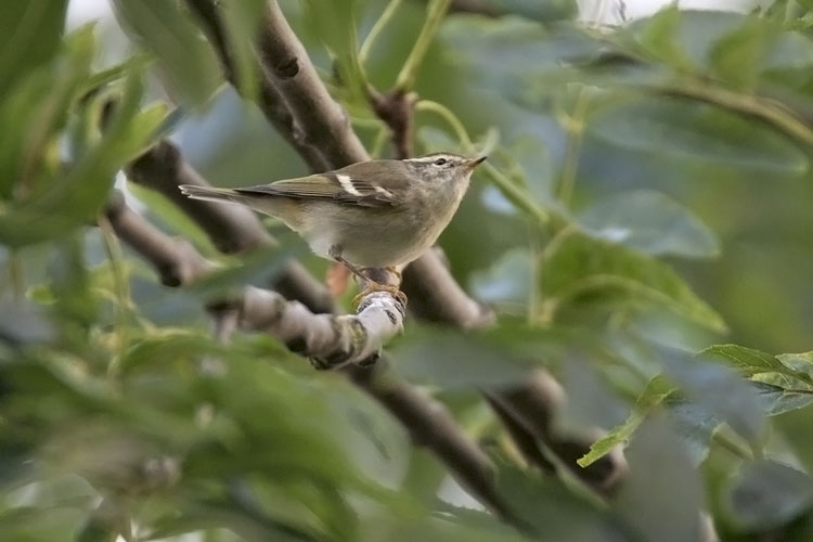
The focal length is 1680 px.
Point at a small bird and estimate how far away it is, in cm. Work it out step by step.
Position in the image: (364, 207)
Opposite edges: (189, 196), (457, 205)
Apparent size = sqrt((457 - 189)^2 + (205 - 196)^2) = 268 px
Physical size ≈ 10.8 cm
Depth = focal length * physical size / apparent size = 1680 * 10.8 / 268 = 67.7 cm
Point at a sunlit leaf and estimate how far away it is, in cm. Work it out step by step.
Position in the image: (617, 278)
Opposite edges: (545, 258), (721, 319)
Apparent size = sqrt((721 - 545)^2 + (319 - 258)^2) = 186 px
Physical size ≈ 6.8 cm
Depth = focal length * physical size / apparent size = 1680 * 6.8 / 186 = 61.4 cm
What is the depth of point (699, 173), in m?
0.782
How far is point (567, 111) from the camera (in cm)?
65.1
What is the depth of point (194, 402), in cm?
38.1
